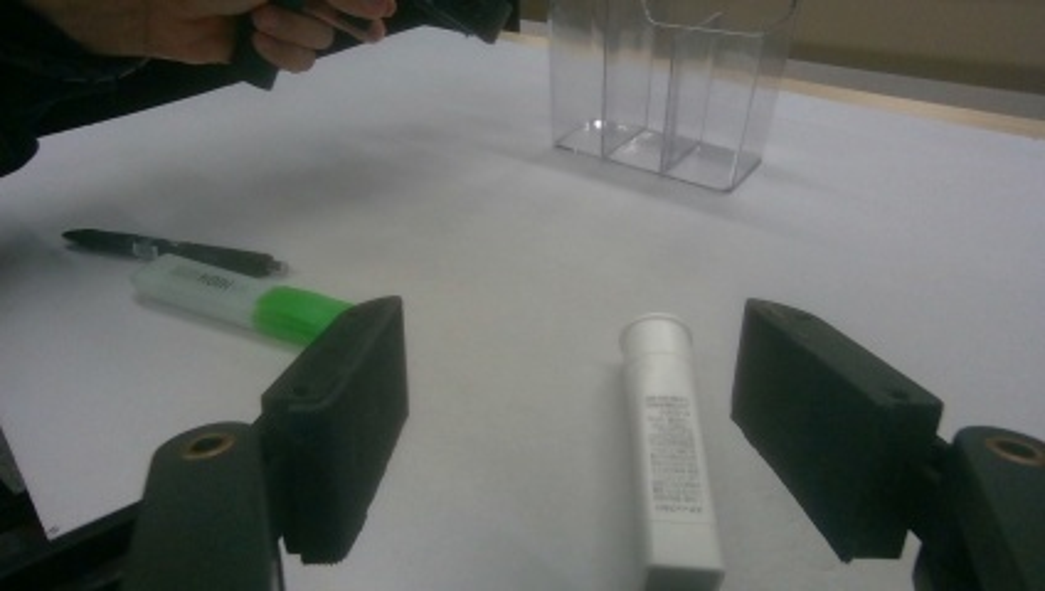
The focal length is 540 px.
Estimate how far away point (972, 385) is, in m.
0.194
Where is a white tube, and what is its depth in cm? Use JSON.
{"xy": [676, 510], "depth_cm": 14.2}
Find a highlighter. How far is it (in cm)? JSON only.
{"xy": [289, 313], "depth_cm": 22.6}
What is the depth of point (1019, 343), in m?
0.208
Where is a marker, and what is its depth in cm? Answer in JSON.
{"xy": [117, 242], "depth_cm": 29.2}
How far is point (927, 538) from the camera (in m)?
0.068
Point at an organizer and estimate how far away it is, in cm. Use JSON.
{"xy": [666, 65], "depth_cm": 28.4}
